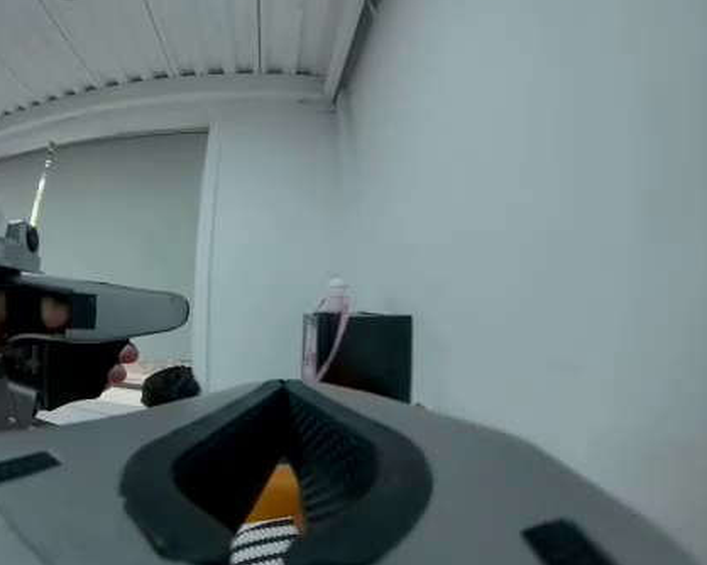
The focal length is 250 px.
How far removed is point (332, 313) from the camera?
0.99m

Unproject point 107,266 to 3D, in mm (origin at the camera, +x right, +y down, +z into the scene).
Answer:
(-1779, -71, 1312)

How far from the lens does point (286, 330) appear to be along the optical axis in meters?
1.56

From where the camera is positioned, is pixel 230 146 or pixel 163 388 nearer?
pixel 163 388

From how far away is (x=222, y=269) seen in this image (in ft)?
4.81

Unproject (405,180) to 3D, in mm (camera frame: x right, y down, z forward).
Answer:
(241, -444, 1089)

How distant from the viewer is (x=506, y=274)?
2.116 ft

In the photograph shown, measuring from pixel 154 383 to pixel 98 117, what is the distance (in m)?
2.26

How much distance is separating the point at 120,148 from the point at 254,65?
1.34 metres

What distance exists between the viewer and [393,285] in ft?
4.03

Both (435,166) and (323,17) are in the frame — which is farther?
(323,17)

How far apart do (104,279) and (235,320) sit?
1.11 metres

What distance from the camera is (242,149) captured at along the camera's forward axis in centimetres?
155.6

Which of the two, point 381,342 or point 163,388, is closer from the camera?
point 381,342

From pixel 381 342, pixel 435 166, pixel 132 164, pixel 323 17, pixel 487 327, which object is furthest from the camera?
pixel 132 164

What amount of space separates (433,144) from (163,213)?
1.80 metres

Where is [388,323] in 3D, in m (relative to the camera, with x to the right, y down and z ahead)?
(0.140, 0.167, 1.048)

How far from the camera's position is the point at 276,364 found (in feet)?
5.00

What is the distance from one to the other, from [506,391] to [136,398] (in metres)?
2.09

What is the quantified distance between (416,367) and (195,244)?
1.57 metres

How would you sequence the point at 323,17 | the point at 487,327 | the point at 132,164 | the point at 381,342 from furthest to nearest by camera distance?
1. the point at 132,164
2. the point at 323,17
3. the point at 381,342
4. the point at 487,327

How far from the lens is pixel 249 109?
1.59 metres

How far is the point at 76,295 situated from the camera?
76 millimetres
